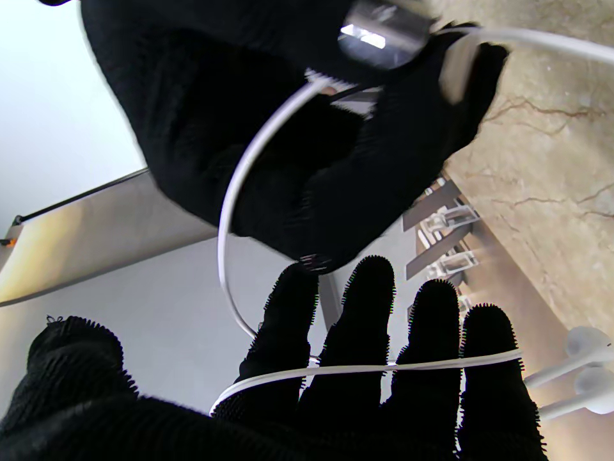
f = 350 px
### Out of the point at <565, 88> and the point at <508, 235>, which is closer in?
the point at <565, 88>

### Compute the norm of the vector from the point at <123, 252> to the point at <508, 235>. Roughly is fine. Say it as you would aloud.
thirty-two inches

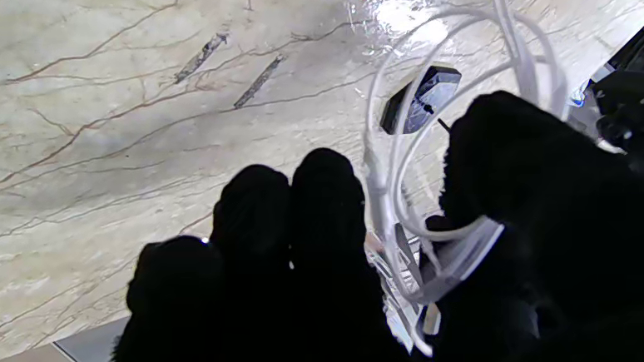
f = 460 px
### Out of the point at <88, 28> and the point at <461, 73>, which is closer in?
the point at <88, 28>

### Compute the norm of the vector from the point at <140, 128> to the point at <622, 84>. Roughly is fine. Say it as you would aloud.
eleven inches

